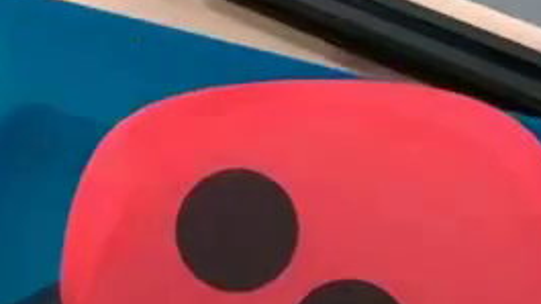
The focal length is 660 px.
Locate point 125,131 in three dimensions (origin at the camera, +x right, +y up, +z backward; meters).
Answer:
(-0.020, 0.003, -0.092)

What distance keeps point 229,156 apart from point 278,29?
7.84 inches

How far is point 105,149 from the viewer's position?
9.2cm

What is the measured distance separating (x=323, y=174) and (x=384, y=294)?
0.058 ft

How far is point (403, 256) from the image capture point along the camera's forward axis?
8.6 centimetres

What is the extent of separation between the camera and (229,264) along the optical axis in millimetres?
85

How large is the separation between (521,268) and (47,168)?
0.215 m

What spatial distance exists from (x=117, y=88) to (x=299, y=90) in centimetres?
17.1

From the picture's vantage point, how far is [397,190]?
88 millimetres

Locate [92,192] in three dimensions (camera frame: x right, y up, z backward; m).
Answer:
(-0.024, -0.006, -0.089)

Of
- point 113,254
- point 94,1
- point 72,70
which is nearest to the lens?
point 113,254

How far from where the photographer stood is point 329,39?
27.3cm

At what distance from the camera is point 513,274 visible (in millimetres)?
87

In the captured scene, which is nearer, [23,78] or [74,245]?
[74,245]

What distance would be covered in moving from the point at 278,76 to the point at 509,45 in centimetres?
9.8

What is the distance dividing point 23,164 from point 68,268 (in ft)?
0.630

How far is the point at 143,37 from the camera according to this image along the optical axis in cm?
21.8

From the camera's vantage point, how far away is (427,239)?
87 millimetres

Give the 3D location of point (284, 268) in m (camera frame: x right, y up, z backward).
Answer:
(0.002, -0.015, -0.085)

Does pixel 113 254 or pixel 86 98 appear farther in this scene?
pixel 86 98

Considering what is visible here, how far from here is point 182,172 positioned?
0.088 meters

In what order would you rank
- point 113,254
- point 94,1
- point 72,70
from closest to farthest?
1. point 113,254
2. point 72,70
3. point 94,1

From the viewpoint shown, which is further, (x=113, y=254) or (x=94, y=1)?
(x=94, y=1)
